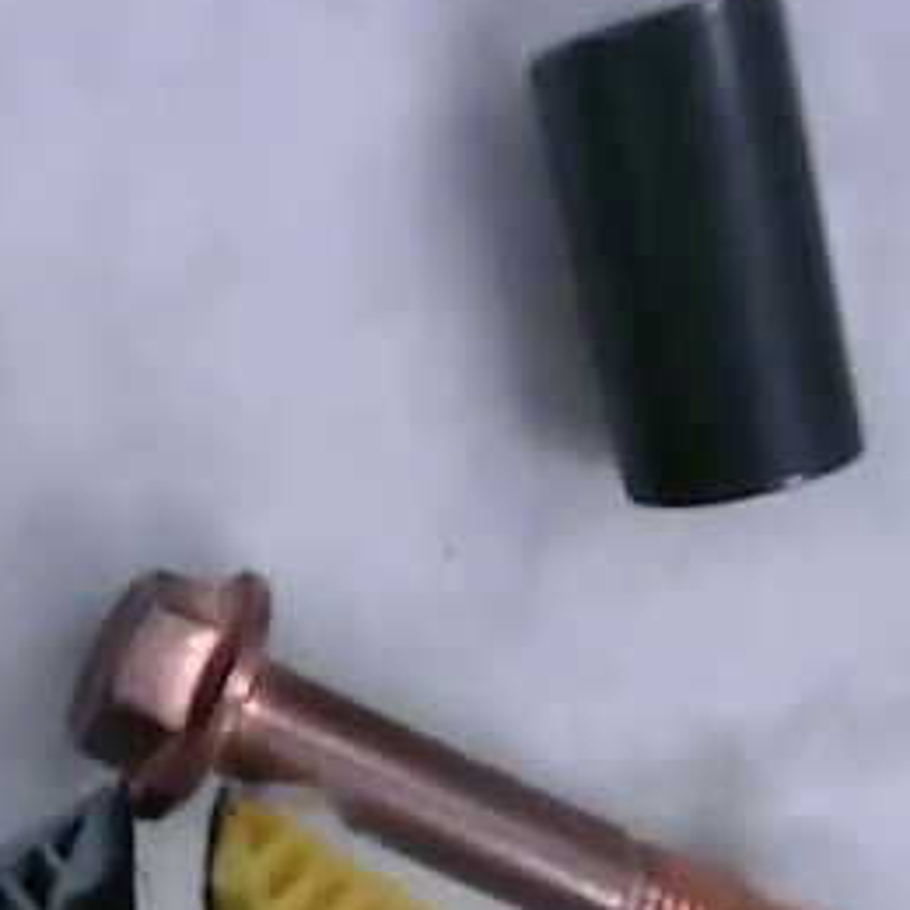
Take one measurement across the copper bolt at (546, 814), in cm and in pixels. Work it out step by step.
Physical size ≈ 6.7 cm
Edge pixels: (92, 647), (795, 907)
Size in pixels = √((795 - 92)² + (907 - 647)²) = 750 px
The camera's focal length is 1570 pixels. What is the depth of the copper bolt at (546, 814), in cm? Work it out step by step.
Depth = focal length · physical size / size in pixels = 1570 · 6.7 / 750 = 14.0 cm
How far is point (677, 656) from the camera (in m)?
0.137
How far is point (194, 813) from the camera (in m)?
0.138
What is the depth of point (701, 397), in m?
0.118
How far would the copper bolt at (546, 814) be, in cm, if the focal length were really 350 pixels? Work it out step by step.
Depth = focal length · physical size / size in pixels = 350 · 6.7 / 750 = 3.1 cm
